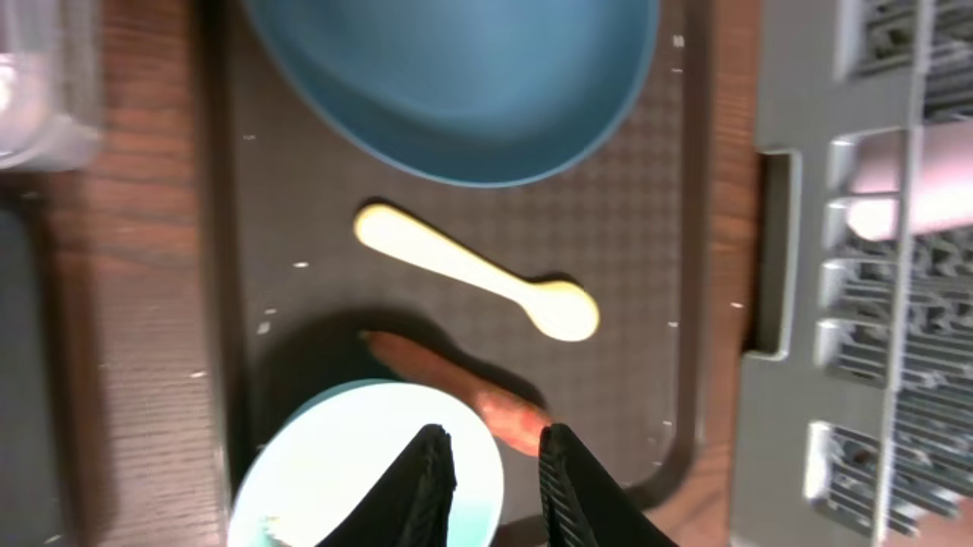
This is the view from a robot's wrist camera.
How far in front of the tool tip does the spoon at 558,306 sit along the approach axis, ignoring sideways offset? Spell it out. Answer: one hundred eighty-seven millimetres
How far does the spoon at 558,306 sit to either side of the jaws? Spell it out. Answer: forty-one millimetres to the right
